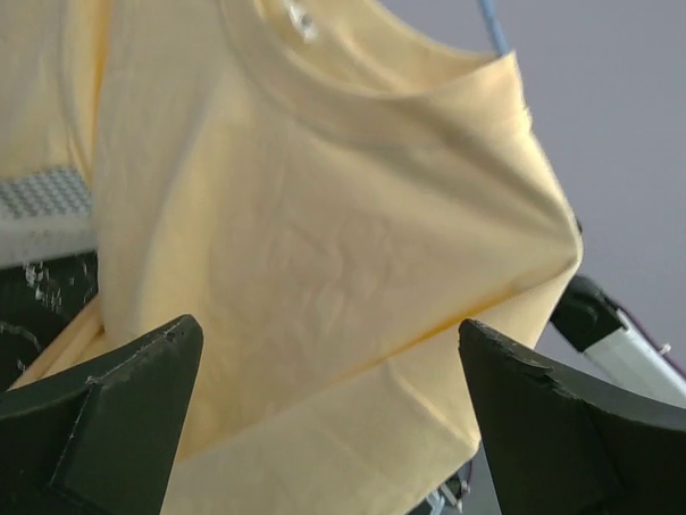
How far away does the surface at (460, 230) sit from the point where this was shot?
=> Approximately 208 millimetres.
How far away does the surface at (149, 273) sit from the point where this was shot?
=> Approximately 305 millimetres.
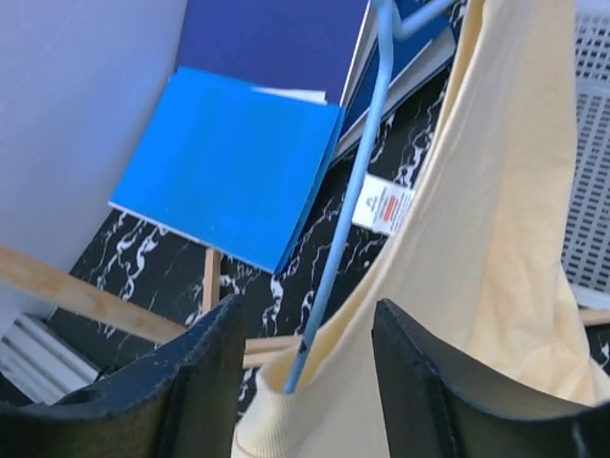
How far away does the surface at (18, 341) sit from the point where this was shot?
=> Approximately 706 millimetres.
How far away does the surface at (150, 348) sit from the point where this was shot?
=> Approximately 644 millimetres.
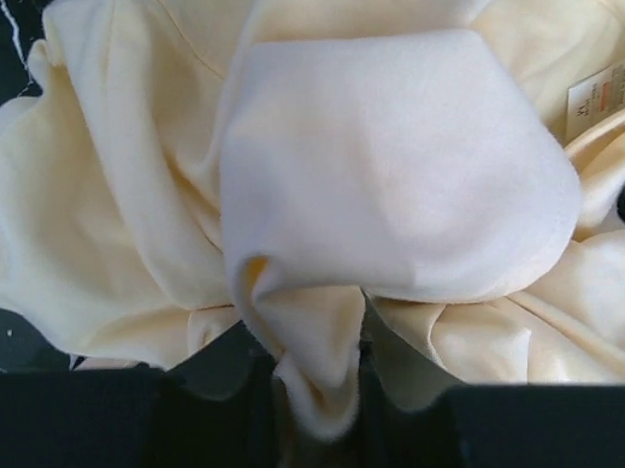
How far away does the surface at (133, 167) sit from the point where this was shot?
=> Approximately 130 millimetres.
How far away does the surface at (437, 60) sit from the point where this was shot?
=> Approximately 105 millimetres.
